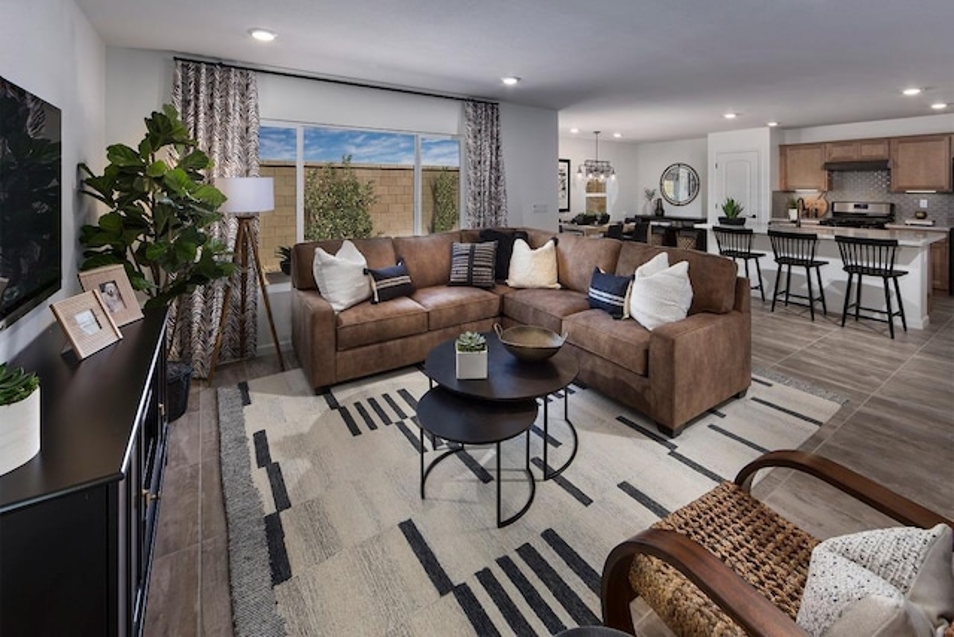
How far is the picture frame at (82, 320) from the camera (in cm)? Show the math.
Endpoints: (71, 296), (101, 350)
True size ≈ 25.2 cm
Apparent size = √((101 - 71)² + (350 - 296)²) = 62 px
Focal length ≈ 490 px
Distance from the camera = focal length · true size / apparent size = 490 · 25.2 / 62 = 199.2 cm
